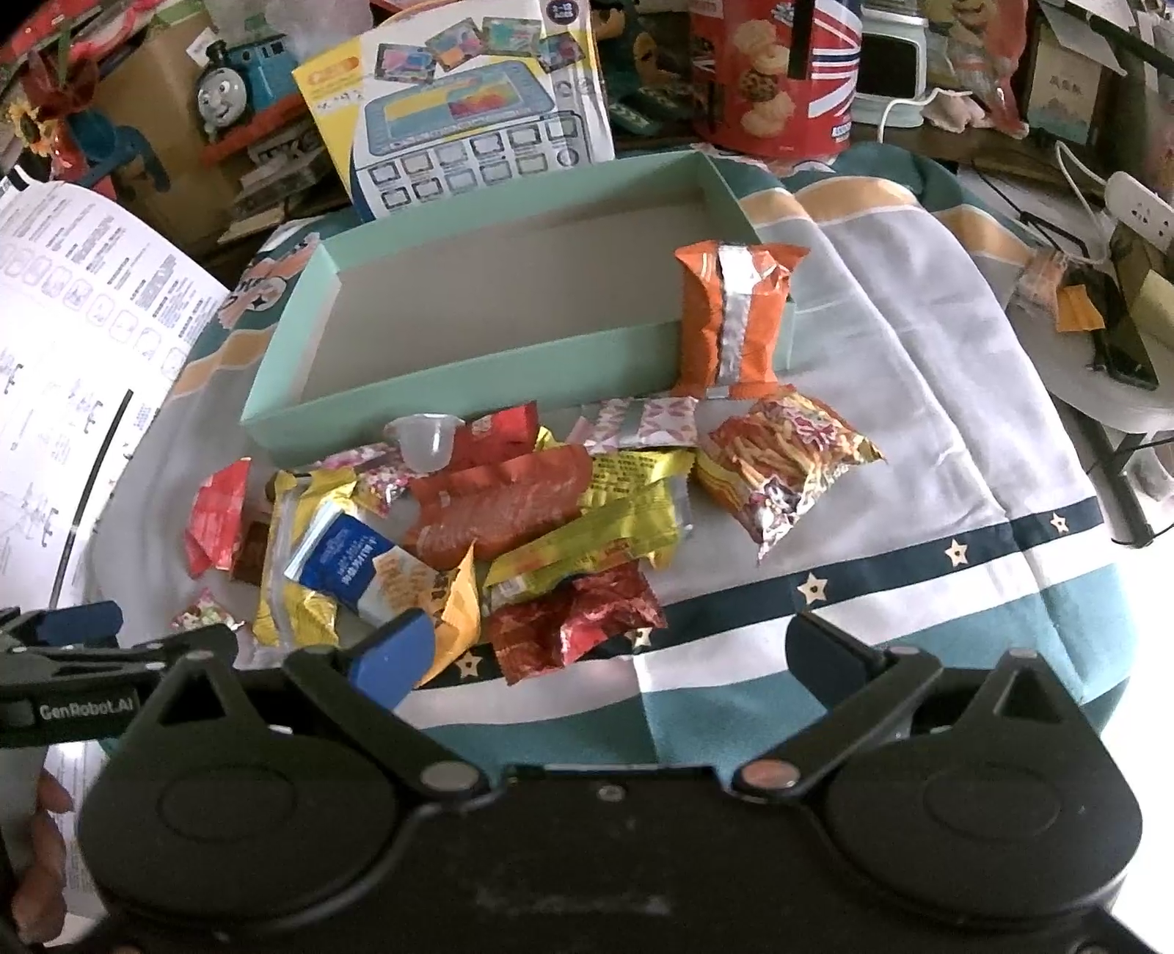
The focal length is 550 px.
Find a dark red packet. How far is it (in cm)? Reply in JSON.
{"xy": [573, 616], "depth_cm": 24.3}
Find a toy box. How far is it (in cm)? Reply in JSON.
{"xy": [469, 110], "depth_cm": 45.2}
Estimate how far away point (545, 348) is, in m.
0.31
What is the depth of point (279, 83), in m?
0.50
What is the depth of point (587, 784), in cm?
5.6
